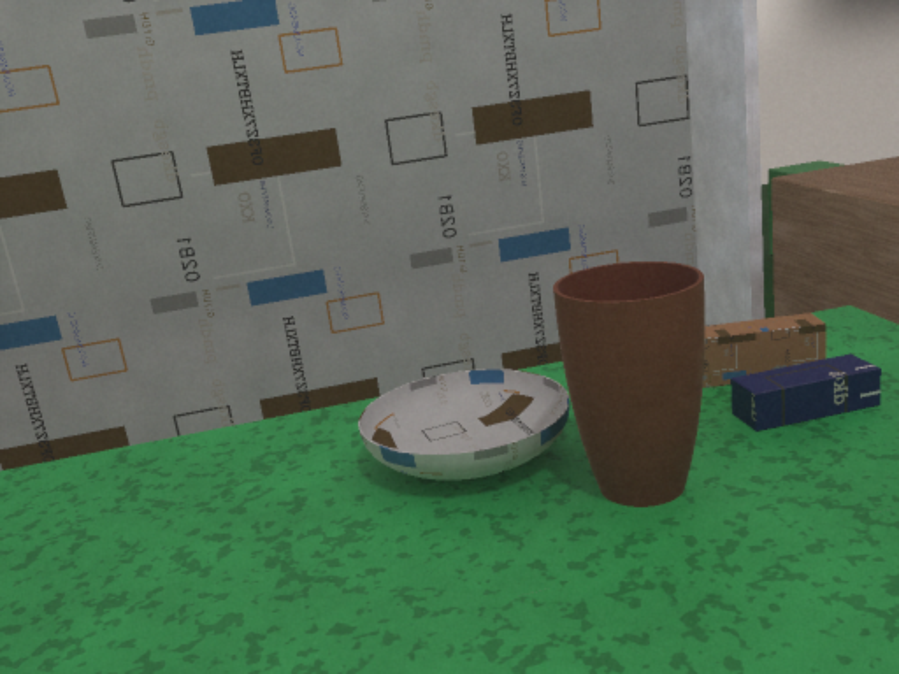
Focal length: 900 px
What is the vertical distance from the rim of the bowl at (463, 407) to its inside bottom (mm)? Approximately 26 millimeters.
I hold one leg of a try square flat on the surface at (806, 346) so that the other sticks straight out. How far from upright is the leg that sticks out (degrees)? Approximately 90°.
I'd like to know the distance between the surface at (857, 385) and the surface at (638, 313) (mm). Approximately 200 millimeters.
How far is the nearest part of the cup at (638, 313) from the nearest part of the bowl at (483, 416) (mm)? Approximately 18 millimeters.
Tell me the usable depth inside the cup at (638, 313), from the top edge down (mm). Approximately 114 millimeters.
